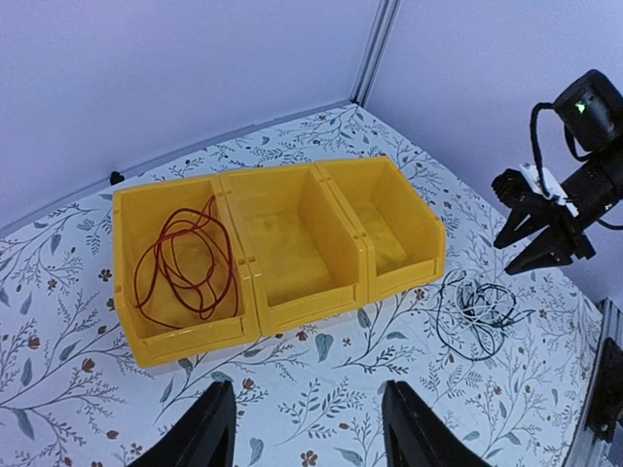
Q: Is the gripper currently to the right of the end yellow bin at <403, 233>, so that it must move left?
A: no
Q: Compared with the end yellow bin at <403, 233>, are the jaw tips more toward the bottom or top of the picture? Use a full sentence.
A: The jaw tips are nearer the bottom of the picture than the end yellow bin at <403, 233>.
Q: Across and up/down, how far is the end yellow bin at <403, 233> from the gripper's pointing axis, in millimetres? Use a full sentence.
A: To center the end yellow bin at <403, 233> on the tool axis, the gripper moves 128 millimeters to the right and 109 millimeters down.
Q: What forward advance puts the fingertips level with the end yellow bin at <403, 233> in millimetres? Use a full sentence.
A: Along where the gripper points, the separation between its tips and the end yellow bin at <403, 233> is 334 millimeters.
